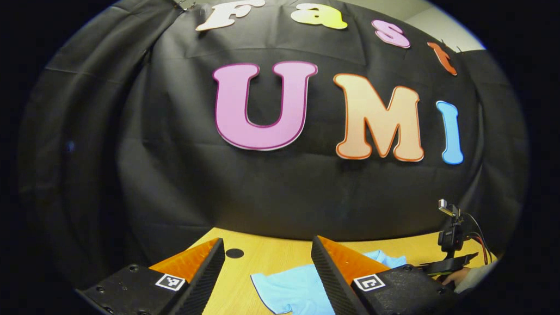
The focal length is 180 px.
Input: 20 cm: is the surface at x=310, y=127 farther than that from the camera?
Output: yes
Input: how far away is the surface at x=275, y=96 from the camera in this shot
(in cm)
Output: Approximately 46.7 cm.
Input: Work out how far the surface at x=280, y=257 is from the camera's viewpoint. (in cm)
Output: Approximately 39.9 cm.
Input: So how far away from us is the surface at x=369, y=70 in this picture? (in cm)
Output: Close to 45.5 cm.
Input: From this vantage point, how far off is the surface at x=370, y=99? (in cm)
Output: The surface at x=370, y=99 sits about 44.8 cm away.
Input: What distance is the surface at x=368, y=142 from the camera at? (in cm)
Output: Depth: 45.0 cm.
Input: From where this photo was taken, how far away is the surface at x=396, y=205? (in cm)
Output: It's 46.1 cm away.
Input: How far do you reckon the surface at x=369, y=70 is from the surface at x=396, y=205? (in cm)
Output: My estimate is 51.3 cm.
